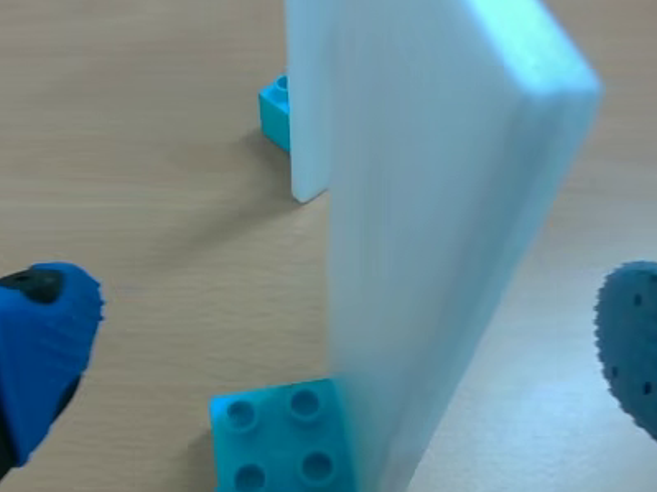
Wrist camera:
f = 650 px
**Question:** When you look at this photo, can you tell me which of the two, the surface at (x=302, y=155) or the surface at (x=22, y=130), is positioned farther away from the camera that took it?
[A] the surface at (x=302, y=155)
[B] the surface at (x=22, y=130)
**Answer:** [B] the surface at (x=22, y=130)

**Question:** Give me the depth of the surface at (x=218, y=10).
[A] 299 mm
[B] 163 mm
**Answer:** [A] 299 mm

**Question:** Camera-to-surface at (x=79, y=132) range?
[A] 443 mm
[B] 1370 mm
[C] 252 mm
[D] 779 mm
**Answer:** [C] 252 mm

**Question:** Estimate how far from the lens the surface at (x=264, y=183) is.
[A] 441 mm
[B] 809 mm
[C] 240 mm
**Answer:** [C] 240 mm

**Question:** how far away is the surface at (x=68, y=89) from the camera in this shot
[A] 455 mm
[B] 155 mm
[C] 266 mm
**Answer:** [C] 266 mm

